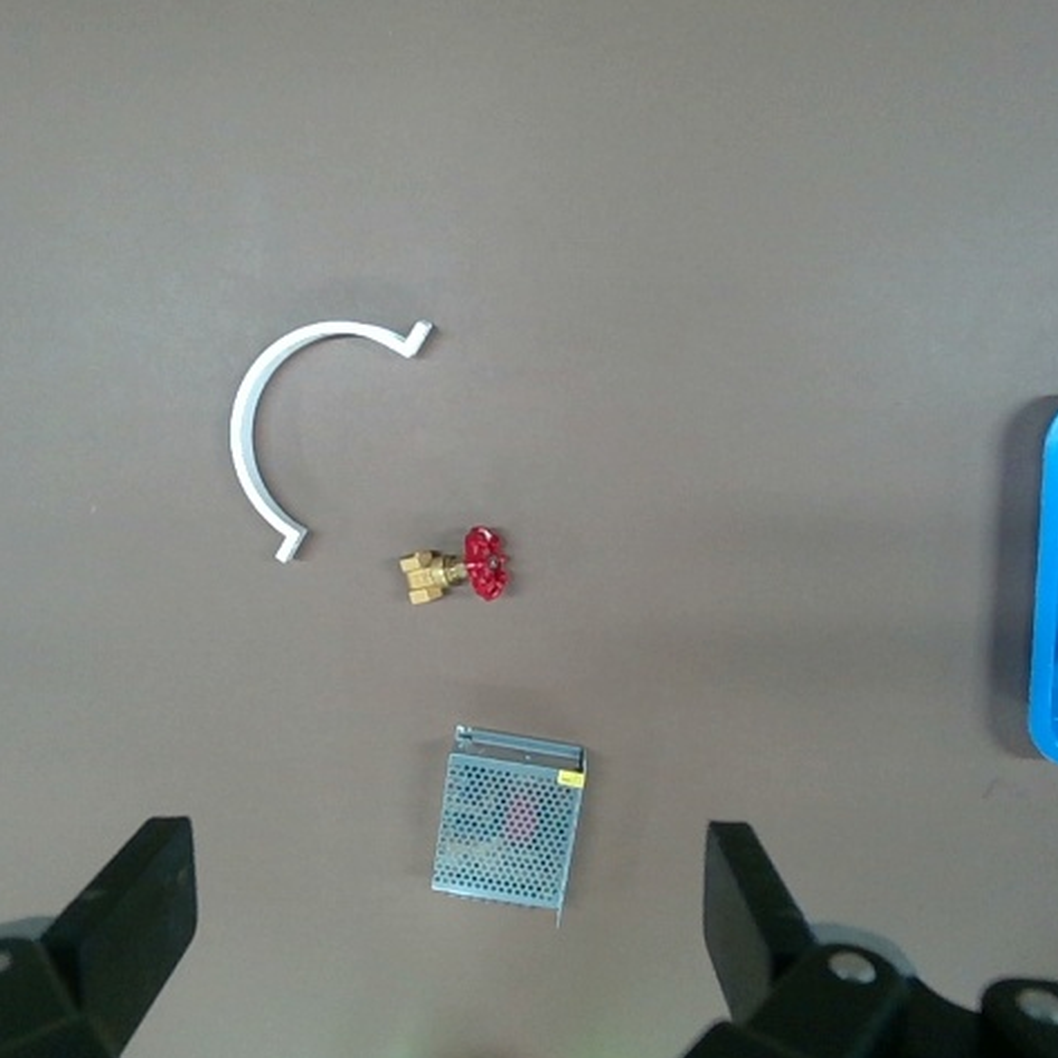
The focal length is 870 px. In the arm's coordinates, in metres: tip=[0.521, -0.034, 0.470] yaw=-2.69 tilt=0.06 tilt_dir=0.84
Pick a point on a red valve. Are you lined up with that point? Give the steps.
Red valve: pixel (484, 544)
Going straight down, the gripper lands at: (526, 554)
Offset right in the picture ≈ -0.029 m
Offset up in the picture ≈ 0.012 m
Picture right, in the arm's axes = (cos(yaw), sin(yaw)) = (cos(-2.69), sin(-2.69)) = (-0.900, -0.436)
Picture up, in the arm's axes = (-sin(yaw), cos(yaw)) = (0.436, -0.900)
Move = offset right × picture right + offset up × picture up = -0.029 × (-0.900, -0.436) + 0.012 × (0.436, -0.900) = (0.031, 0.002) m
Goal = tip + move = (0.521, -0.034) + (0.031, 0.002) = (0.552, -0.032) m
Distance to move = √(0.031² + 0.002²) = 0.031 m
Lined up (within 0.02 m)? 0.031 ≥ 0.02, so no
